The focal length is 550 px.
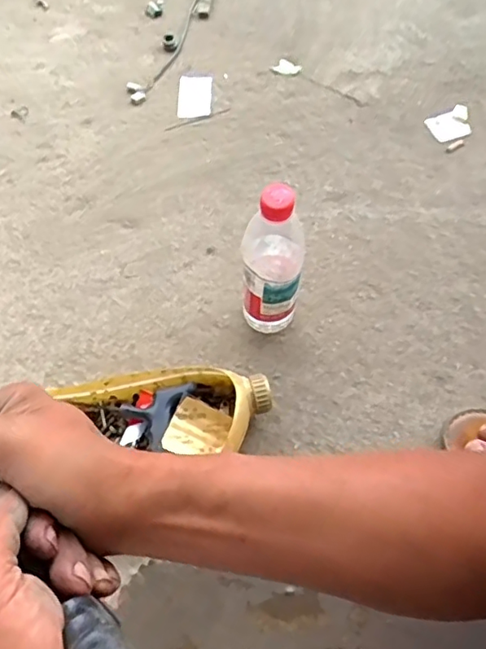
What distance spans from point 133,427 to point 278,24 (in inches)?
24.32

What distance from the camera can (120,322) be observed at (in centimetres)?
66.9

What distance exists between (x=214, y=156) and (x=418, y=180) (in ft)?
0.898

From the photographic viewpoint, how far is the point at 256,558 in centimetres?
30.8

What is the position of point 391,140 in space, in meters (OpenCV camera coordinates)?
(0.195, -0.241, 0.723)

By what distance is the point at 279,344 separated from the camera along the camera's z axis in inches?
26.05

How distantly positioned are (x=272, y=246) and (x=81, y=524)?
14.83 inches

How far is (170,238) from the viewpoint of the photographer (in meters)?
0.721

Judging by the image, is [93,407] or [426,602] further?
[93,407]

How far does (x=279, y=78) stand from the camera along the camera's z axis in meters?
0.778

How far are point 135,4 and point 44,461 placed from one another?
2.690 feet

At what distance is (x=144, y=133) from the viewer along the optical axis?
2.569 ft

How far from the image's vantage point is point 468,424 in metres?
0.592

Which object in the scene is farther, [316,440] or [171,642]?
[316,440]

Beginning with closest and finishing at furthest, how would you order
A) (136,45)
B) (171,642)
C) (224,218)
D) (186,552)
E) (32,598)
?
(32,598), (186,552), (171,642), (224,218), (136,45)

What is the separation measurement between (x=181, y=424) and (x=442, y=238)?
0.392m

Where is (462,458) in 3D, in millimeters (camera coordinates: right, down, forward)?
(130, 79, 327)

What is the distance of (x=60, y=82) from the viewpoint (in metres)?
0.821

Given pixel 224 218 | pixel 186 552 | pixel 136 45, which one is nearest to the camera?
pixel 186 552

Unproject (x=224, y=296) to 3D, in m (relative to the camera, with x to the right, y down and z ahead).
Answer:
(-0.023, -0.034, 0.687)

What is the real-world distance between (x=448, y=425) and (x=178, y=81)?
0.607 metres

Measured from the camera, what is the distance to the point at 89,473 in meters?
0.280

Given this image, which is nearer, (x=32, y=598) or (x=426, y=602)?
(x=32, y=598)
